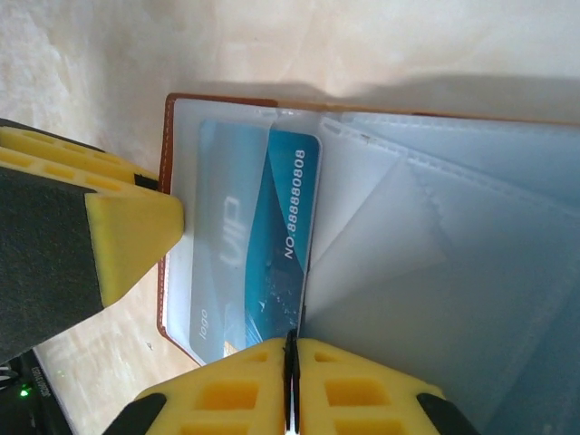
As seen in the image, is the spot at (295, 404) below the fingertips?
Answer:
yes
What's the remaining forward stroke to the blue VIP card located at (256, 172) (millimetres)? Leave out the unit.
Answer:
28
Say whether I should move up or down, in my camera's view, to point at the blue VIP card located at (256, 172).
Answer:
up
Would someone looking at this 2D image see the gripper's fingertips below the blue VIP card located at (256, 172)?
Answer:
yes
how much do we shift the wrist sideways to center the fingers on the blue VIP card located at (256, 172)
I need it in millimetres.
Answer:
left by 10
